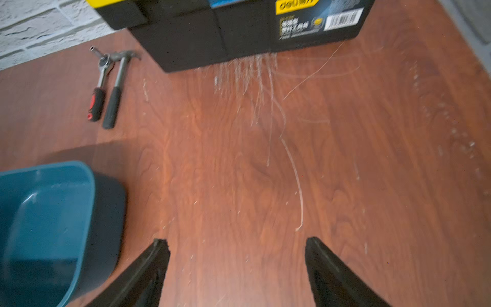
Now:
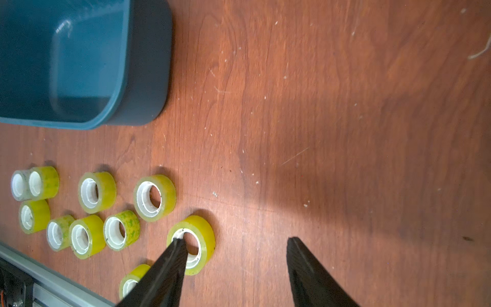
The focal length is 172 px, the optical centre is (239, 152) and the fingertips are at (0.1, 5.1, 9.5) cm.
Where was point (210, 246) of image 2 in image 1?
out of view
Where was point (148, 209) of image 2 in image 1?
out of view
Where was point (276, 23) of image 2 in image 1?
[195, 202]
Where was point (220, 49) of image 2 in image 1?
[160, 219]
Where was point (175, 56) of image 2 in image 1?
[126, 223]
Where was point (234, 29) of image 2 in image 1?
[169, 205]
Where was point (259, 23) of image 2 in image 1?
[185, 202]
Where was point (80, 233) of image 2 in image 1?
out of view
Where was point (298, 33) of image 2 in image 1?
[208, 210]
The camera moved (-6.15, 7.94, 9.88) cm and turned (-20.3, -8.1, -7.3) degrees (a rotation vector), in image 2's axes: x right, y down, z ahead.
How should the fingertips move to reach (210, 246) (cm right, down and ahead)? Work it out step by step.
Match in image 1: out of view, so can't triangulate
Depth by eye ≈ 16.7 cm
Right of the camera ≈ -2.9 cm
Down from the camera ≈ 8.5 cm
From the fingertips = (right, down, depth) − fingertips = (-2.9, 8.5, 16.7) − (0.1, 5.1, 9.5) = (-3.0, 3.4, 7.2) cm
Between the fingers? no
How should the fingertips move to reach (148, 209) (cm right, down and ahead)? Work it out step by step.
Match in image 1: out of view, so can't triangulate
Depth by eye ≈ 19.0 cm
Right of the camera ≈ -10.0 cm
Down from the camera ≈ 5.9 cm
From the fingertips = (right, down, depth) − fingertips = (-10.0, 5.9, 19.0) − (0.1, 5.1, 9.5) = (-10.1, 0.8, 9.5) cm
Between the fingers? no
